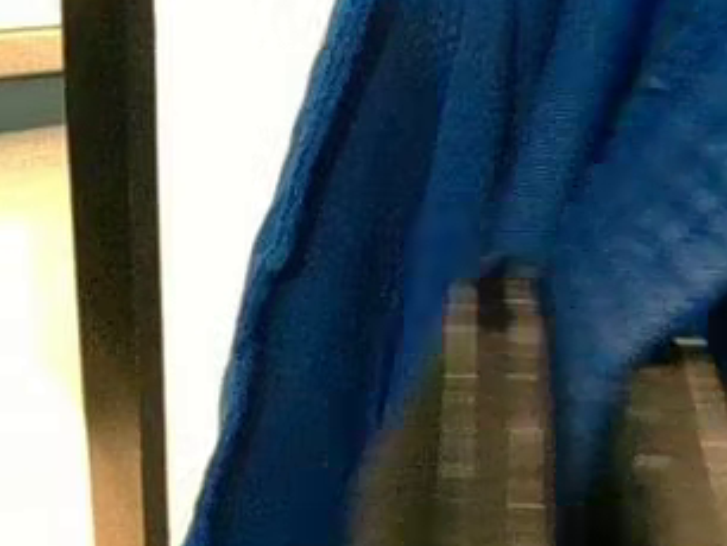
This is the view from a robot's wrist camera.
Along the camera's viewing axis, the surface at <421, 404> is 8.0 centimeters out.
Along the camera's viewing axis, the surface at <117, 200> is 94.3 centimeters out.
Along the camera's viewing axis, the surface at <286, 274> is 14.1 centimeters out.
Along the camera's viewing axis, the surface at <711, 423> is 7.3 centimeters out.
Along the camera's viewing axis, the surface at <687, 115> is 7.7 centimeters out.
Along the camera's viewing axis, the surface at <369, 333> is 14.1 centimeters out.
